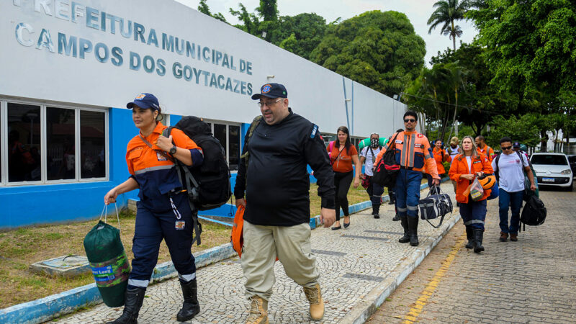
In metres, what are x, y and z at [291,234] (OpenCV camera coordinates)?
(0.03, 0.57, 3.28)

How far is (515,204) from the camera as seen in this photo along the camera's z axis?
23.4 ft

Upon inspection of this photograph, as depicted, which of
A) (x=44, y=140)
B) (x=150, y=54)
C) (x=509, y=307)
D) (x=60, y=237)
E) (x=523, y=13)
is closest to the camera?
(x=509, y=307)

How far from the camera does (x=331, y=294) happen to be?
4285 mm

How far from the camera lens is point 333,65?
36812 millimetres

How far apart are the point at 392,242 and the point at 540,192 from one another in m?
13.7

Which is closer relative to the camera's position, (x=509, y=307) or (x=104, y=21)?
(x=509, y=307)

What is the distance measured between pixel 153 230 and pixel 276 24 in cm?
3806

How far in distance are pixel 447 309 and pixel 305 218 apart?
2003mm

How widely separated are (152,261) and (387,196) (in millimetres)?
10290

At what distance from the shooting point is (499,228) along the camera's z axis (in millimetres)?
8664

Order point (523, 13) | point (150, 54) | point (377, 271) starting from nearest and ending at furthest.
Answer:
point (377, 271)
point (150, 54)
point (523, 13)

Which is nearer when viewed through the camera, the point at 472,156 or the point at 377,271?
the point at 377,271

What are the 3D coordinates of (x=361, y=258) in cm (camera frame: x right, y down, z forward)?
(102, 134, 577)

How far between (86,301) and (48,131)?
4.70 metres

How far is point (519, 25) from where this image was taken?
16734mm

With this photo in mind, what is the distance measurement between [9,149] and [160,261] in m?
3.72

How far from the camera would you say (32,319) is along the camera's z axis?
3.45 m

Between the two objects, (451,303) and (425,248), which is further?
(425,248)

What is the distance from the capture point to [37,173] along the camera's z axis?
7301 millimetres

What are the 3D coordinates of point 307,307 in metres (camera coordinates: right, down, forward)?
(0.18, 1.37, 3.93)

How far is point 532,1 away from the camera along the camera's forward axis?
1633 cm

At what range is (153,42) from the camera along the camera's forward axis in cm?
935
